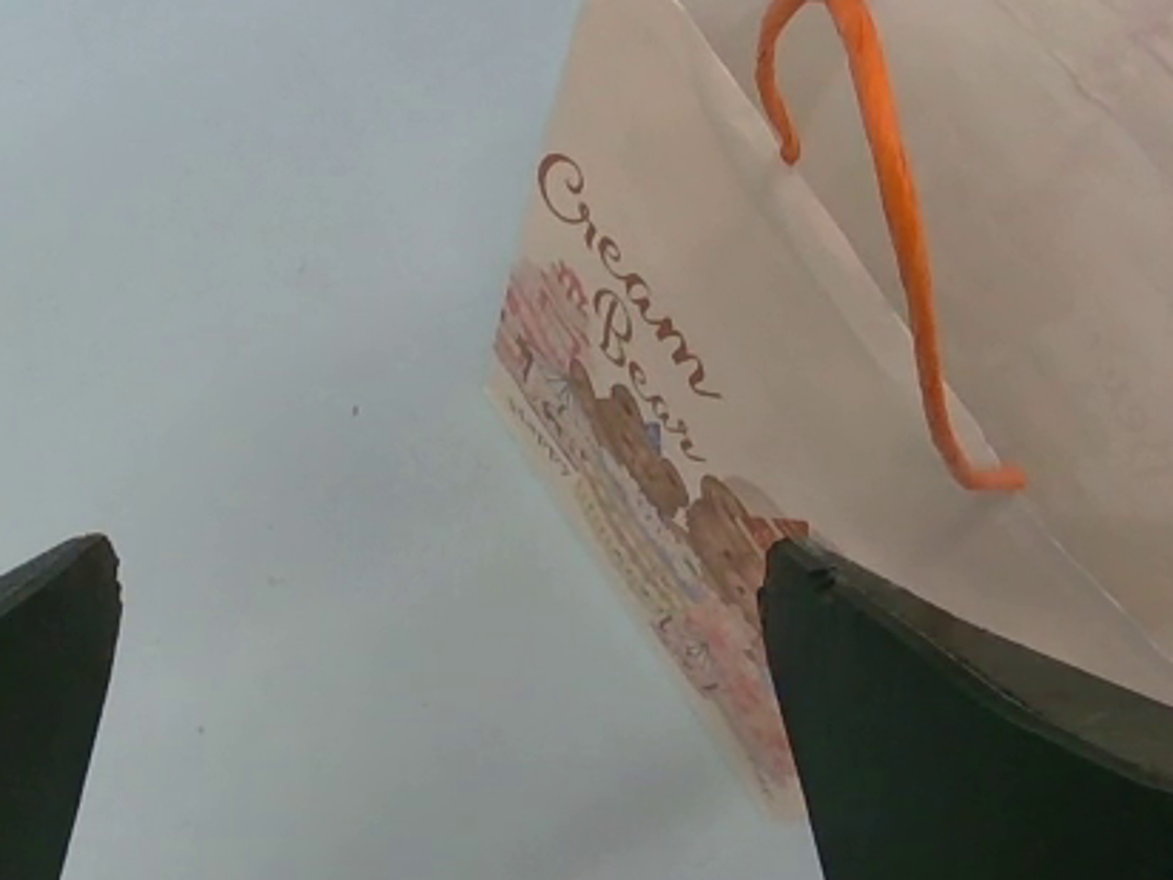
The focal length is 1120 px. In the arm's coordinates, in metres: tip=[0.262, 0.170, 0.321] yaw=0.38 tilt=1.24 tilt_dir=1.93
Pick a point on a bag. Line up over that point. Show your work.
Bag: pixel (1111, 249)
Going straight down, the gripper lands at: (396, 743)
Offset right in the picture: about 0.190 m
Offset up in the picture: about 0.116 m
Picture right, in the arm's axes = (cos(yaw), sin(yaw)) = (cos(0.38), sin(0.38)) = (0.929, 0.371)
Picture up, in the arm's axes = (-sin(yaw), cos(yaw)) = (-0.371, 0.929)
Move = offset right * picture right + offset up * picture up = 0.190 * (0.929, 0.371) + 0.116 * (-0.371, 0.929) = (0.133, 0.178) m
New position = tip + move = (0.262, 0.170) + (0.133, 0.178) = (0.395, 0.348) m
Distance to move = sqrt(0.133^2 + 0.178^2) = 0.222 m
Lined up before the move (within 0.02 m)? 0.222 >= 0.02, so no
